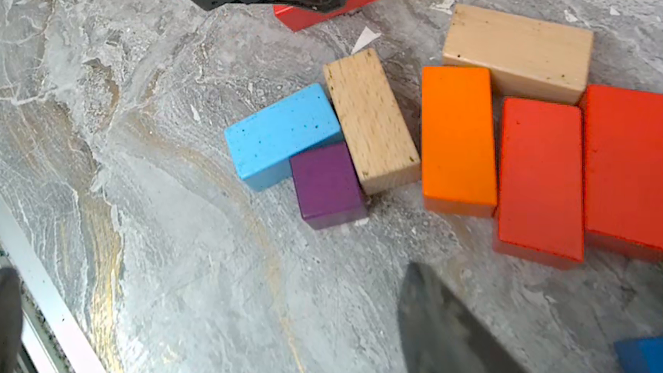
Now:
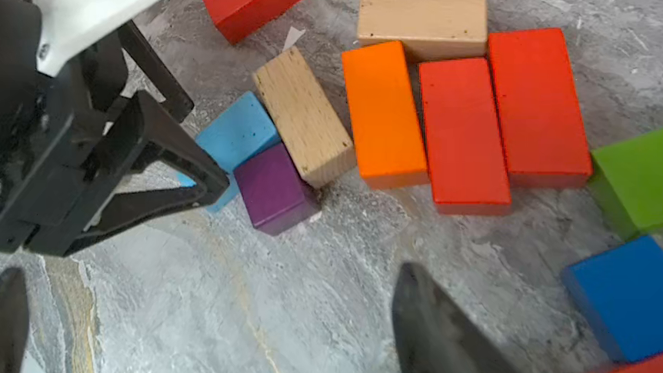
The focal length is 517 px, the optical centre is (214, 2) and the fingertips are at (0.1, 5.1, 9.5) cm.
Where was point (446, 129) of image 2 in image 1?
[524, 170]
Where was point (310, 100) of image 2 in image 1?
[381, 106]
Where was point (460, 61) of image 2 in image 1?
[550, 104]
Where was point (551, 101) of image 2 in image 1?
[646, 169]
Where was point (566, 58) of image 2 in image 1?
out of view
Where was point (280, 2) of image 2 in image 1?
[360, 0]
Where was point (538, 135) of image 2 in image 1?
[625, 200]
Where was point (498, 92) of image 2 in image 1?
[588, 146]
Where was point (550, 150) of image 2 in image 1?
[635, 218]
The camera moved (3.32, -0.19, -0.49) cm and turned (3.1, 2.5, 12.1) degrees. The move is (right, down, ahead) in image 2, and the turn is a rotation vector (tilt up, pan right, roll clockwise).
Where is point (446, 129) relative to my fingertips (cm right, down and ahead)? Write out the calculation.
In image 1: (524, 170)
Lens distortion: small
With the camera's turn undone = (524, 170) rotated by (-3.1, -2.5, -12.1) degrees = (529, 130)
Shift in x = 529 - 446 = 83 px
Pixels from centre = 529 - 214 = 315 px
Depth = (focal length * move right - pixels from centre * move ahead) / shift = (517 * 3.32 - 315 * (-0.49)) / 83 = (1716.44 - (-154.35)) / 83 = 1870.79 / 83 = 22.5 cm
Right of the camera: about 10.1 cm
Down from the camera: about 5.2 cm
From the fingertips = (right, down, depth) - fingertips = (10.1, 5.2, 22.5) - (0.1, 5.1, 9.5) = (10.0, 0.1, 13.0) cm
Between the fingers? no
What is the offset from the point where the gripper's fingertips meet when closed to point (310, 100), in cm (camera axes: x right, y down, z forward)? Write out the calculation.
In image 1: (381, 106)
Lens distortion: small
With the camera's turn undone = (381, 106) rotated by (-3.1, -2.5, -12.1) degrees = (379, 99)
Shift in x = 379 - 310 = 69 px
Pixels from centre = 379 - 214 = 165 px
Depth = (focal length * move right - pixels from centre * move ahead) / shift = (517 * 3.32 - 165 * (-0.49)) / 69 = (1716.44 - (-80.85)) / 69 = 1797.29 / 69 = 26.0 cm
Right of the camera: about 4.9 cm
Down from the camera: about 4.6 cm
From the fingertips = (right, down, depth) - fingertips = (4.9, 4.6, 26.0) - (0.1, 5.1, 9.5) = (4.8, -0.5, 16.5) cm
Between the fingers? no
